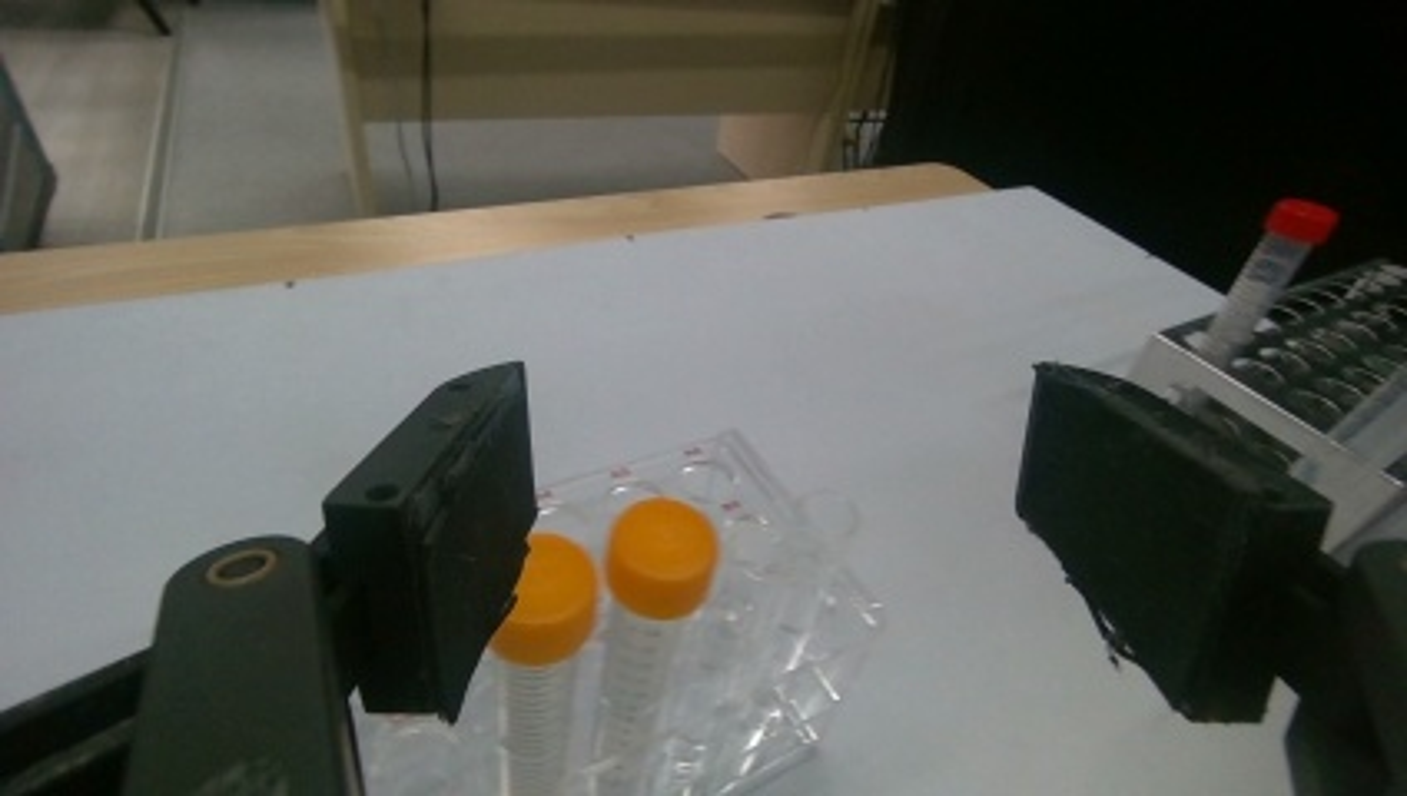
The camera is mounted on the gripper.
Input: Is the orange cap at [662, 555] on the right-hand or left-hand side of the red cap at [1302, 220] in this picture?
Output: left
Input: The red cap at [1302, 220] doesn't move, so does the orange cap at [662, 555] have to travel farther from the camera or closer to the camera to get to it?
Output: farther
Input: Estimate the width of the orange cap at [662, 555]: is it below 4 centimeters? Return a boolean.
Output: true
